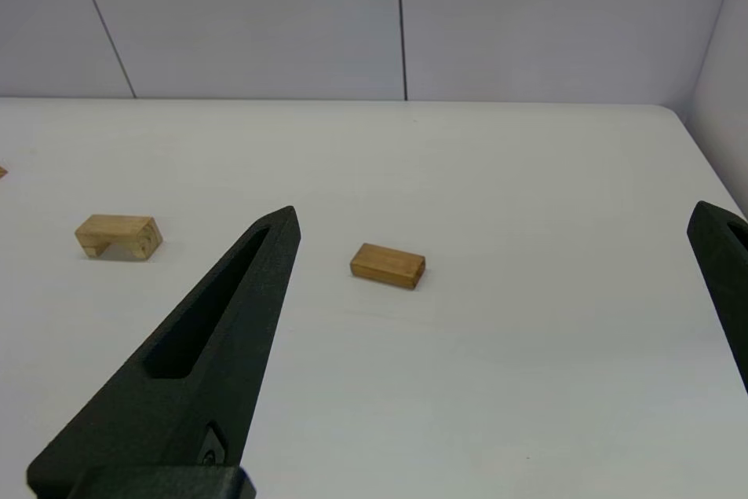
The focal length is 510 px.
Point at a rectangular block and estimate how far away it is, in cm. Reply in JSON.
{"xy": [393, 267], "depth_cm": 40.3}
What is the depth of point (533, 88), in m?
0.663
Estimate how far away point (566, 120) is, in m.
0.639
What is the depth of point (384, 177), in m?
0.532
